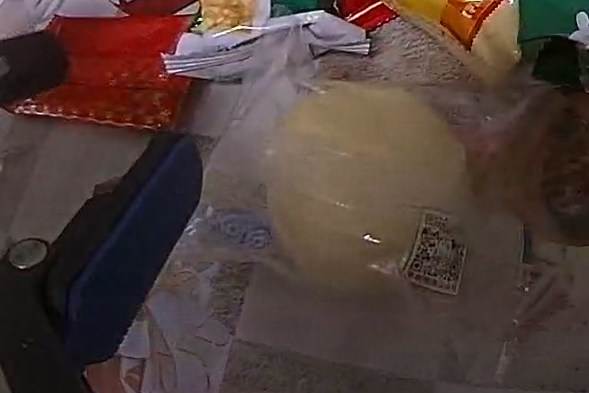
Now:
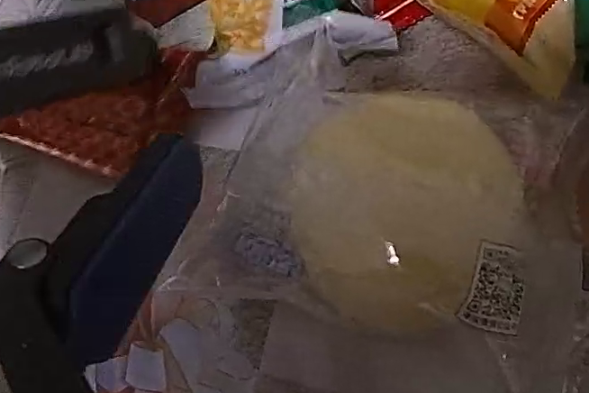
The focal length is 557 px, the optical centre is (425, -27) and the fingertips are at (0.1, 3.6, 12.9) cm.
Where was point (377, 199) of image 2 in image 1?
[337, 173]
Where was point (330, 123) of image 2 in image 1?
[299, 107]
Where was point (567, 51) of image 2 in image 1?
[511, 47]
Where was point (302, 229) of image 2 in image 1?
[275, 204]
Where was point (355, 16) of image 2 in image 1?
[332, 17]
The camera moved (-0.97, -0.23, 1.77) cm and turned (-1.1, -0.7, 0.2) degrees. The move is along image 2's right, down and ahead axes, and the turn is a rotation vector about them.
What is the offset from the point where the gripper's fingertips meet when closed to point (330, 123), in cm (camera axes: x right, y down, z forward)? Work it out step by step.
Match in image 1: (299, 107)
Lens distortion: small
With the camera's turn undone = (299, 107) rotated by (1.1, 0.7, -0.2) degrees = (307, 96)
Disparity in y = 96 − 123 = -27 px
Pixels from centre = 96 − (-27) = 123 px
Depth = (focal length × move down − pixels from centre × move ahead) / disparity = (557 × (-0.23) − 123 × 1.77) / (-27) = (-128.11 − 217.71) / (-27) = -345.82 / (-27) = 12.8 cm
Right of the camera ≈ -2.3 cm
Down from the camera ≈ 3.6 cm
Offset = (right, down, depth) − fingertips = (-2.3, 3.6, 12.8) − (0.1, 3.6, 12.9) = (-2.4, 0.0, -0.1) cm
Is that point where the fingertips would close? maybe
